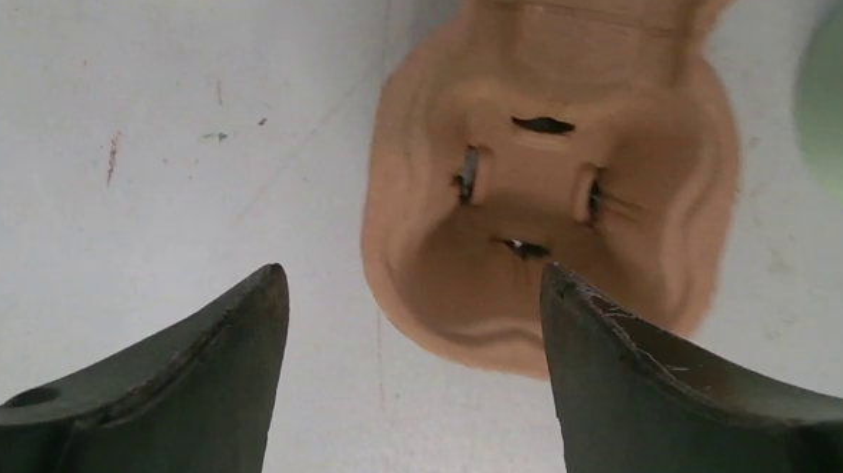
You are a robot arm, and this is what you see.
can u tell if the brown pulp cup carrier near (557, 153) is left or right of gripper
Right
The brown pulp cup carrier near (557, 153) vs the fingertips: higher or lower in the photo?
Higher
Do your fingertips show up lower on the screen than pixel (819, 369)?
No
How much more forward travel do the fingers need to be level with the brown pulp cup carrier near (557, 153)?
6.9 centimeters
